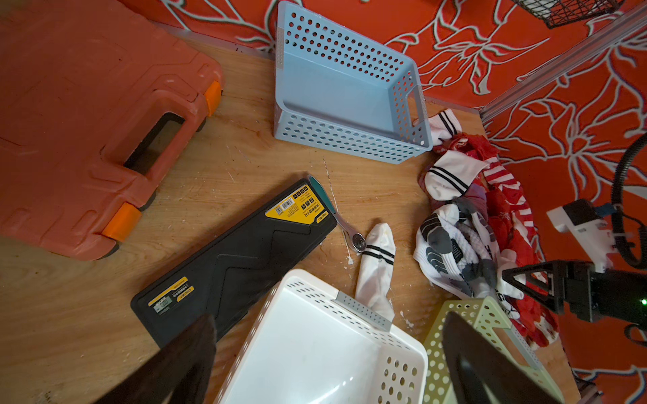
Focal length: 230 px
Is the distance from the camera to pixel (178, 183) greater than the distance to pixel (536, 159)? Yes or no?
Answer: No
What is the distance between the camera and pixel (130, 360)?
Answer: The distance between the lens and pixel (130, 360) is 23.0 centimetres.
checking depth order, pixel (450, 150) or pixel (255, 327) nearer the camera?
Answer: Between pixel (450, 150) and pixel (255, 327), the one more in the foreground is pixel (255, 327).
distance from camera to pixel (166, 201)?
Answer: The camera sees pixel (166, 201) at a depth of 28.5 centimetres.
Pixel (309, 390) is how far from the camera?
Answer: Pixel (309, 390) is at a depth of 28.6 centimetres.
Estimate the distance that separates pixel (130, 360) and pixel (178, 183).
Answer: In the real scene, pixel (130, 360) and pixel (178, 183) are separated by 18.5 centimetres, point to point.
